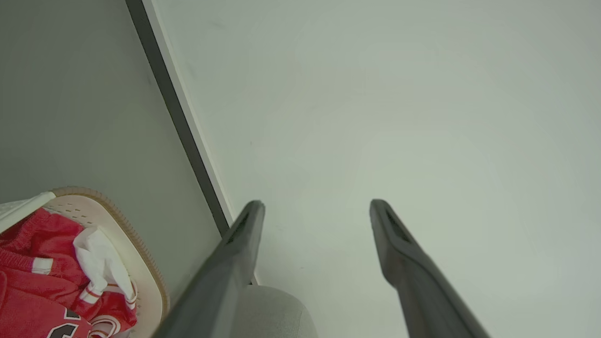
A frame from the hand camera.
Looking through the camera, the surface at [33, 68] is about 42 cm away.
Looking through the camera, the basket near [150, 293] is about 45 cm away.
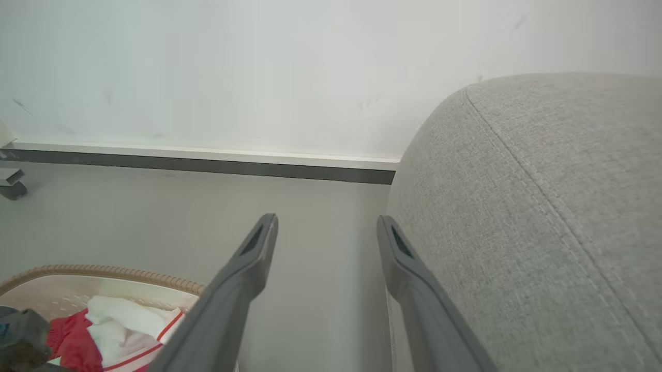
Looking through the camera, the dark skirting near [207, 165] is about 63 cm away.
Looking through the camera, the surface at [369, 204] is about 58 cm away.
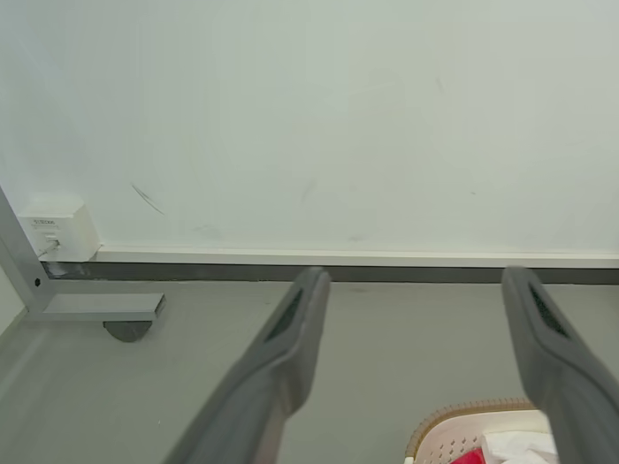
Looking through the camera, the basket near [448, 439] is about 44 cm away.
Looking through the camera, the surface at [572, 259] is about 74 cm away.
